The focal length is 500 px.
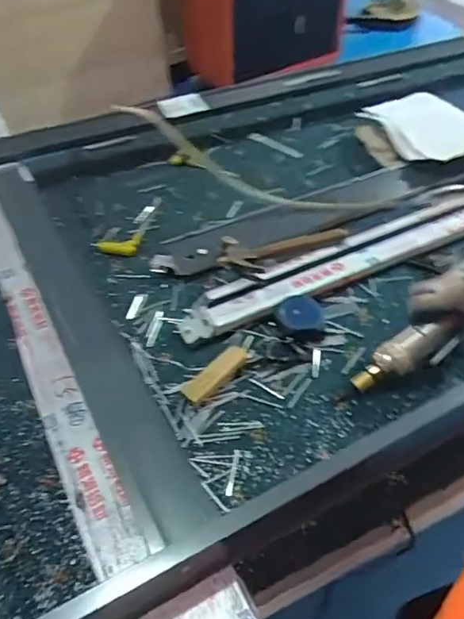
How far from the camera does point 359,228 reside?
0.798 metres

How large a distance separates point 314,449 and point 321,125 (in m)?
0.764

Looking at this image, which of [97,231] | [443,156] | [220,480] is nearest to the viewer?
[220,480]

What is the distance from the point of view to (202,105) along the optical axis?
98.4cm

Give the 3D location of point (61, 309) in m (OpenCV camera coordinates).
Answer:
(-0.233, 0.000, 0.671)

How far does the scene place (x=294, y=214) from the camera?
82.8cm

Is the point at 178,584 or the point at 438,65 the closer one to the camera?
the point at 178,584

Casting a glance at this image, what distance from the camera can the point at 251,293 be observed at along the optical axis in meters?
0.715

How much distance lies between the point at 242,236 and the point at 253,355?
205 millimetres

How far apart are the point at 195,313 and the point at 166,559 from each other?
0.368 m

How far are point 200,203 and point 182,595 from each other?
0.648m

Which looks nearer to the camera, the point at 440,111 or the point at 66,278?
the point at 66,278

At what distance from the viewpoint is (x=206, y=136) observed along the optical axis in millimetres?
1077

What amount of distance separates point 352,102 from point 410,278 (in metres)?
0.544

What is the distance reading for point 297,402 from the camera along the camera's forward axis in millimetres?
614

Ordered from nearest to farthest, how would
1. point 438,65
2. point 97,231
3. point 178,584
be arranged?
point 178,584 < point 97,231 < point 438,65

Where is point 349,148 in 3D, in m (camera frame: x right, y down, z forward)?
(0.230, -0.315, 1.009)

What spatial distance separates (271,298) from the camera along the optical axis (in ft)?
2.334

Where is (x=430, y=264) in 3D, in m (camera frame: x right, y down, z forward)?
(0.305, -0.068, 0.784)

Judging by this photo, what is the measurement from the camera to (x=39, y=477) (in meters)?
0.549

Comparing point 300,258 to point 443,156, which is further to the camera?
point 443,156

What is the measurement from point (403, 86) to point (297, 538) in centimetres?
104.6

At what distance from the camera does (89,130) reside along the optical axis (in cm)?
91.7
